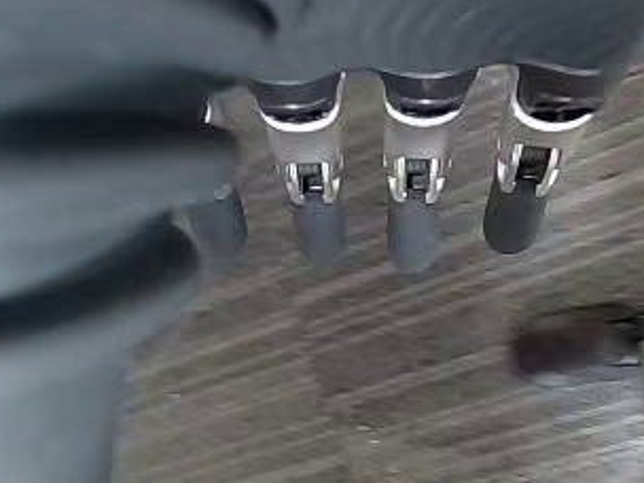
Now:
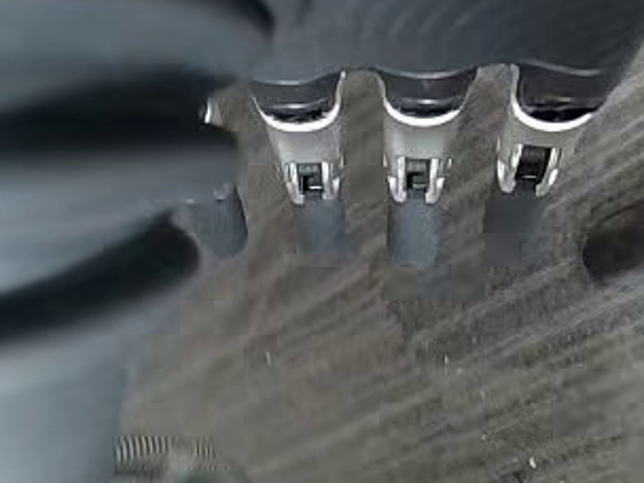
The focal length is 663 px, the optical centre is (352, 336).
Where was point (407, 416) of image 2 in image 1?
[313, 481]
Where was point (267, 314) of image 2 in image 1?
[184, 352]
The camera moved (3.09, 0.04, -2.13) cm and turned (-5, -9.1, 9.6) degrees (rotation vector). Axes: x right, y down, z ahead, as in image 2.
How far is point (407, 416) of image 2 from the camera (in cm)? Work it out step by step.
In image 1: (313, 481)
Lens distortion: small
Without the rotation = (313, 481) rotated by (5, 9.1, -9.6) degrees = (438, 418)
Shift in x = 438 - 407 = 31 px
Pixels from centre = 438 - 352 = 86 px
Depth = (focal length * move right - pixels from centre * move ahead) / shift = (663 * 3.09 - 86 * (-2.13)) / 31 = (2048.67 - (-183.18)) / 31 = 2231.85 / 31 = 72.0 cm
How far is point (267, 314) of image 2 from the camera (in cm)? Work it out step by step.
In image 1: (184, 352)
Lens distortion: small
Without the rotation = (184, 352) rotated by (5, 9.1, -9.6) degrees = (292, 313)
Shift in x = 292 - 267 = 25 px
Pixels from centre = 292 - 352 = -60 px
Depth = (focal length * move right - pixels from centre * move ahead) / shift = (663 * 3.09 - (-60) * (-2.13)) / 25 = (2048.67 - 127.8) / 25 = 1920.87 / 25 = 76.8 cm
